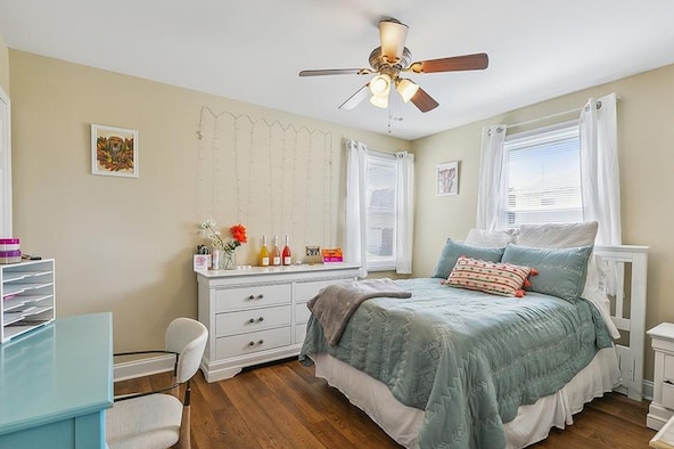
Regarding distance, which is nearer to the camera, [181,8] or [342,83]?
[181,8]

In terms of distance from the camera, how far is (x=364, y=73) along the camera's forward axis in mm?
1999

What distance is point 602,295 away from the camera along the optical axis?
7.96 feet

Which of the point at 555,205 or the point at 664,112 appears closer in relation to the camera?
the point at 664,112

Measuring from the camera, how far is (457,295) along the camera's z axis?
2418 millimetres

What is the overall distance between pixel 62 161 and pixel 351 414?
287 cm

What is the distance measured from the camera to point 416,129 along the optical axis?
414cm

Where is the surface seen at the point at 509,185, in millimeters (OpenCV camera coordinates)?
(1877, -428, 3507)

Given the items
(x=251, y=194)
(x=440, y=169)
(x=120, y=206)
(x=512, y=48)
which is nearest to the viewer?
(x=512, y=48)

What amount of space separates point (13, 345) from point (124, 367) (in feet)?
5.51

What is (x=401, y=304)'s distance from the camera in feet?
6.87

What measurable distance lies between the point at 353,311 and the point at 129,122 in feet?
8.02

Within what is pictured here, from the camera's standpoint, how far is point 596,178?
9.02 feet

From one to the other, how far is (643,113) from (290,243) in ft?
11.0

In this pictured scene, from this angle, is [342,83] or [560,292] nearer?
[560,292]

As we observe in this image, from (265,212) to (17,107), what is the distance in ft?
6.69

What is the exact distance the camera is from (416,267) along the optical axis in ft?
14.9

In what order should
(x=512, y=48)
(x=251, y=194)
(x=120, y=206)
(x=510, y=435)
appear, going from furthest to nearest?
(x=251, y=194) > (x=120, y=206) > (x=512, y=48) > (x=510, y=435)

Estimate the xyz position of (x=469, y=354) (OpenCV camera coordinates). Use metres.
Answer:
(0.66, 0.65, 1.62)

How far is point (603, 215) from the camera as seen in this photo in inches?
106

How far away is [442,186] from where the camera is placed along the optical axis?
4.17 m

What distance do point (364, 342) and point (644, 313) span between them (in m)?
2.17

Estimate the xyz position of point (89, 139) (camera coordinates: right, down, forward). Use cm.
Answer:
(-199, -68, 262)
